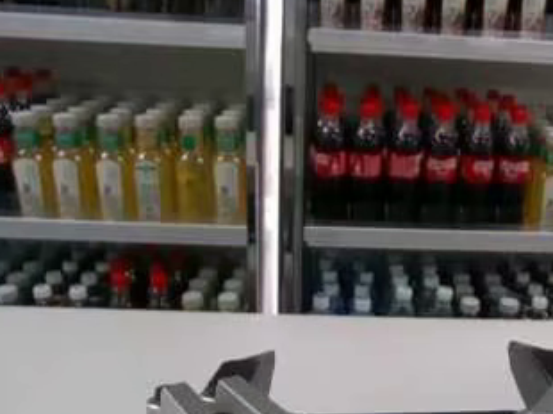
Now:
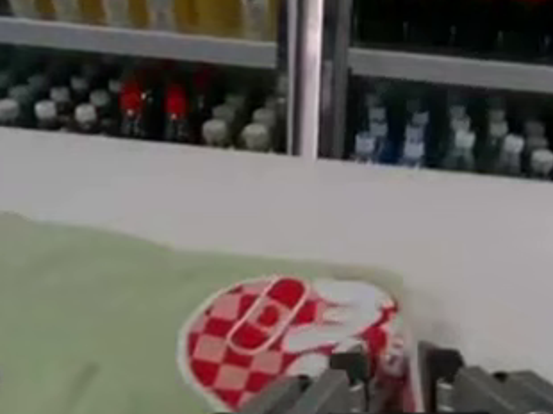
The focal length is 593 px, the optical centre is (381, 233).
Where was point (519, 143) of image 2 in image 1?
[450, 292]
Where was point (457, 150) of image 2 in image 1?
[399, 303]
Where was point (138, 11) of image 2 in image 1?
[130, 207]
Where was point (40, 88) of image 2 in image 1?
[35, 273]
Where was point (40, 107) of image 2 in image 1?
[37, 290]
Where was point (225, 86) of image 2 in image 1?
[198, 262]
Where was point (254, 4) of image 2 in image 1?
[226, 197]
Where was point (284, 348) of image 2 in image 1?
out of view
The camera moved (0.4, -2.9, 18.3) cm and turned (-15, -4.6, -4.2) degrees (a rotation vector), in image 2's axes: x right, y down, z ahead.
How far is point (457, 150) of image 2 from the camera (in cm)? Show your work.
In image 1: (399, 303)
Lens distortion: small
Without the rotation = (399, 303) rotated by (15, 4.6, 4.2) degrees = (448, 150)
Shift in x = 448 - 457 = -9 px, too small to triangulate
Depth ≈ 96.8 cm
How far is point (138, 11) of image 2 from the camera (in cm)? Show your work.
In image 1: (130, 207)
Lens distortion: small
Without the rotation = (130, 207) rotated by (15, 4.6, 4.2) degrees = (182, 32)
Shift in x = 182 - 138 = 44 px
Pixels from centre = 182 - 381 = -199 px
Depth = (focal length · move right - pixels from centre · move ahead) / shift = (593 · 0.4 - (-199) · 18.3) / 44 = (237.2 - (-3641.7)) / 44 = 3878.9 / 44 = 88.2 cm
